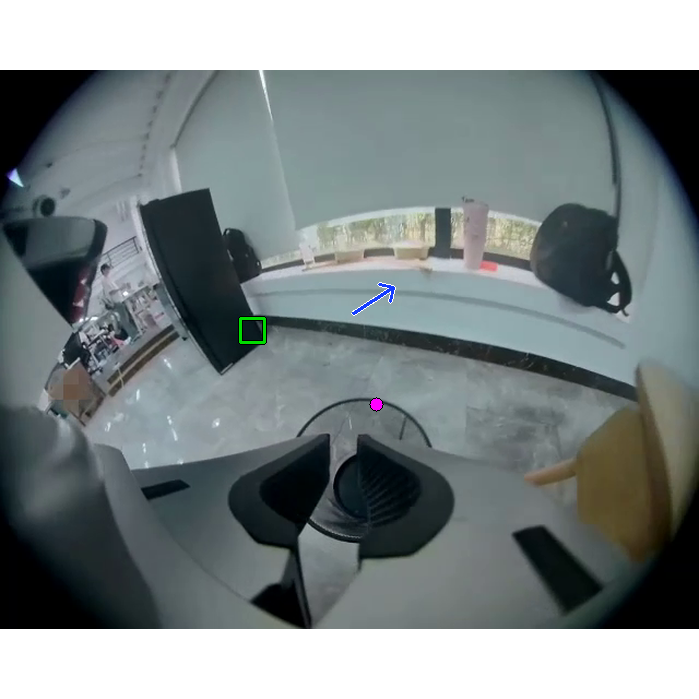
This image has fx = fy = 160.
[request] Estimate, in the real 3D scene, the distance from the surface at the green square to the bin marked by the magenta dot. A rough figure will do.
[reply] That's roughly 93 cm.
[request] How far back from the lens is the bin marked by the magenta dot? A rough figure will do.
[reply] I'd estimate 60 cm.
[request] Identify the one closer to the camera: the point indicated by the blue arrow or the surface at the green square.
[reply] Looks like the point indicated by the blue arrow.
